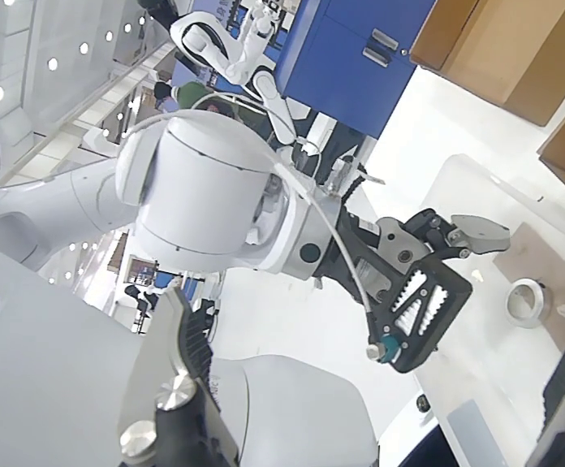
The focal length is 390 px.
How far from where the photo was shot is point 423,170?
1.988 ft

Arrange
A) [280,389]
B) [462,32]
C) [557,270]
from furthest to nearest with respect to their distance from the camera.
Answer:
[462,32], [280,389], [557,270]

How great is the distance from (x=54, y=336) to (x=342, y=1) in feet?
4.728

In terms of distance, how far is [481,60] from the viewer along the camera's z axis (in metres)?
0.546

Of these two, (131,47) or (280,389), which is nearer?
(280,389)

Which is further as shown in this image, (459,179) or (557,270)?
(459,179)

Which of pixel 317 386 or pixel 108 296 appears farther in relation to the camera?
pixel 108 296

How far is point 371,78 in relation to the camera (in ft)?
4.898

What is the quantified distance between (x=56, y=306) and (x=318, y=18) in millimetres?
1360

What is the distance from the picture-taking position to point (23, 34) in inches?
203.22

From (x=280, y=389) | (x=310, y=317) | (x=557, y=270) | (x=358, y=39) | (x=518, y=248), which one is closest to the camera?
(x=557, y=270)

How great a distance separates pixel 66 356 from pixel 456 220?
38.7 cm

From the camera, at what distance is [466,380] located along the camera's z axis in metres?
0.393

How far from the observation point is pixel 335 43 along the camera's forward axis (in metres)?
1.459

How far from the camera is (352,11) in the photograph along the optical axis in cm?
143.2

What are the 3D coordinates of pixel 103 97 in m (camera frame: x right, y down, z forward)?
(-2.613, -2.049, 6.617)

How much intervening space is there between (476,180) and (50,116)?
6879 millimetres

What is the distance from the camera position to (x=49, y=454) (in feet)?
1.165

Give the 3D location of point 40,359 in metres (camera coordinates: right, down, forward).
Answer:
(-0.215, 0.113, 0.385)

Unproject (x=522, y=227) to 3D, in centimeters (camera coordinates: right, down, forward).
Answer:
(26.7, -0.9, 38.4)

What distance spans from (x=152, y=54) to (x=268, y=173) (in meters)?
7.710

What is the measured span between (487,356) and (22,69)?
20.747 ft

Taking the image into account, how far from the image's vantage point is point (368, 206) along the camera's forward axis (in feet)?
2.515
